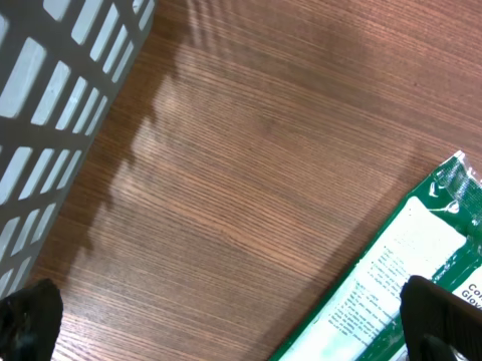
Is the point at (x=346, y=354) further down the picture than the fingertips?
Yes.
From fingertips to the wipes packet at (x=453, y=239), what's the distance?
It's 229 millimetres.
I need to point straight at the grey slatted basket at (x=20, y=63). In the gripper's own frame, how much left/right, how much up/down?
The gripper should go 65 millimetres to the left and 61 millimetres up.
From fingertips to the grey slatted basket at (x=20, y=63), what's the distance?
It's 96 millimetres.
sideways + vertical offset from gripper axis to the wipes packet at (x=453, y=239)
The sideways and vertical offset from the gripper's axis to the wipes packet at (x=453, y=239) is 170 millimetres to the right and 77 millimetres down.
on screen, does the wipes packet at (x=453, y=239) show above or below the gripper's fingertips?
In the shot, the wipes packet at (x=453, y=239) is above the gripper's fingertips.
